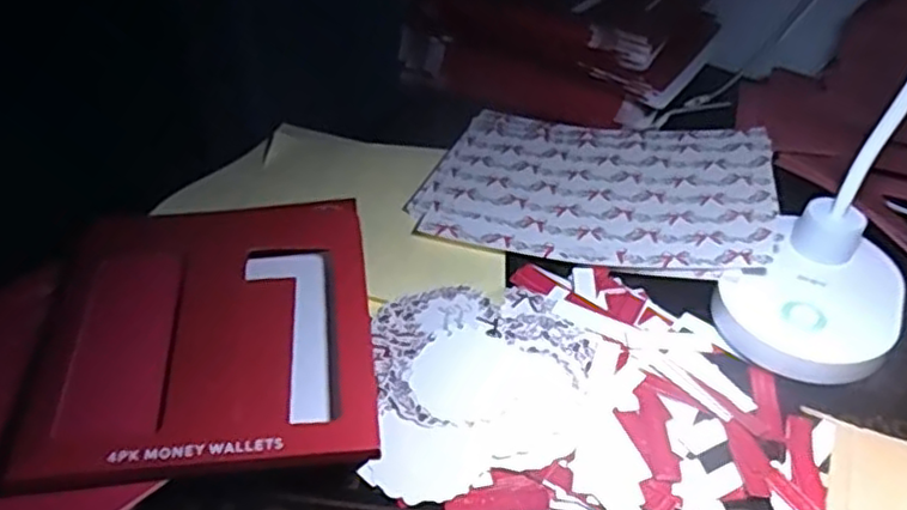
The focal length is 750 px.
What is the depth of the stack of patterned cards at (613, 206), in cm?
61.9
